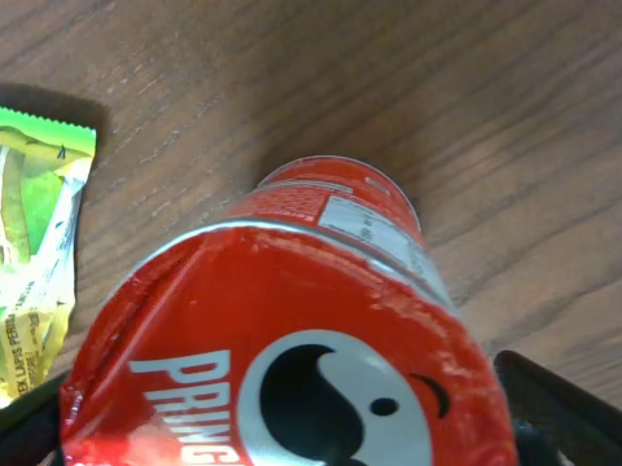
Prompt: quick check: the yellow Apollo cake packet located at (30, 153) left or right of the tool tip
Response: left

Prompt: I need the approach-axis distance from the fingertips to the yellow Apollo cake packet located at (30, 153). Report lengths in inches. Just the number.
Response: 3.1

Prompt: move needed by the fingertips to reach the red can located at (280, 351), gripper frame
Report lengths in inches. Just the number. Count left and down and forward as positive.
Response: +0.1, -1.1, -0.9

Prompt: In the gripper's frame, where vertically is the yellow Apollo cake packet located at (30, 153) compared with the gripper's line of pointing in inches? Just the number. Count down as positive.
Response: -1.3

